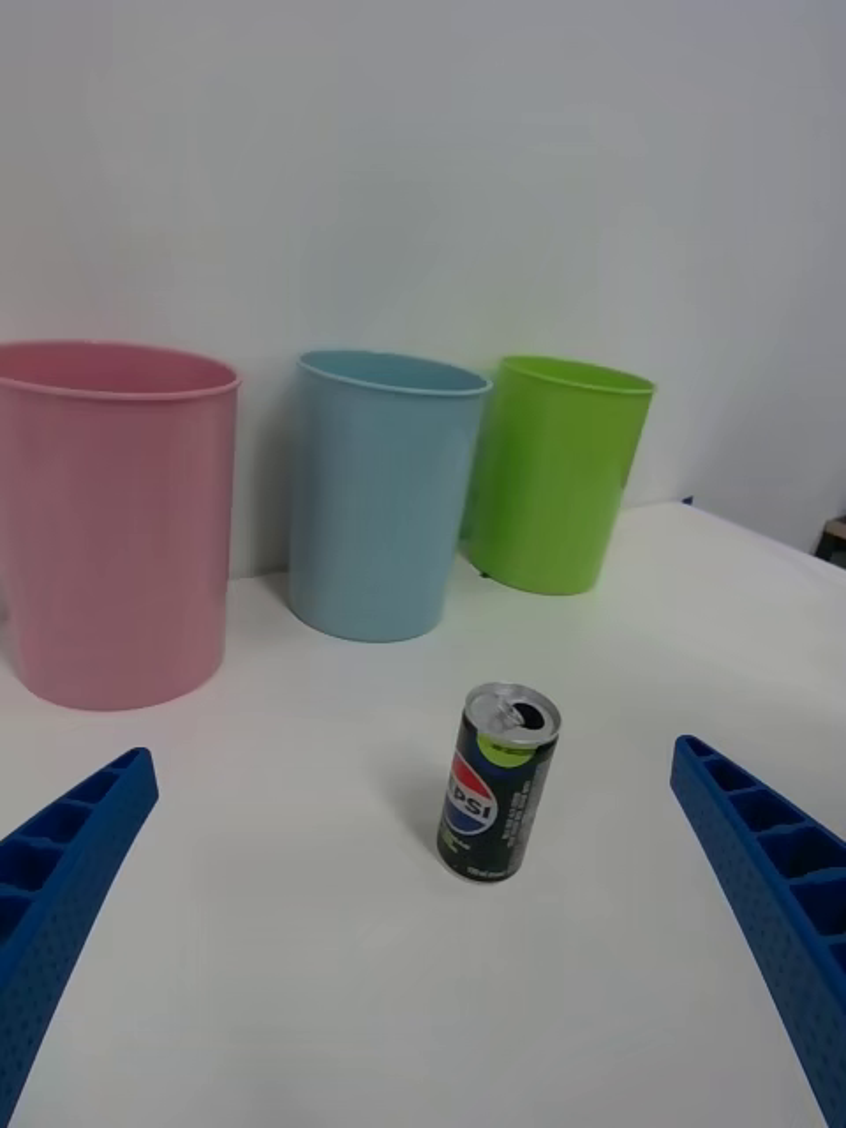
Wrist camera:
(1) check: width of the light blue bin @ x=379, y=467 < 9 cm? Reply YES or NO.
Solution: NO.
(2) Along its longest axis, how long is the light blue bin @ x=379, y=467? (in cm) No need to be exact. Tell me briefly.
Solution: Approximately 27 cm.
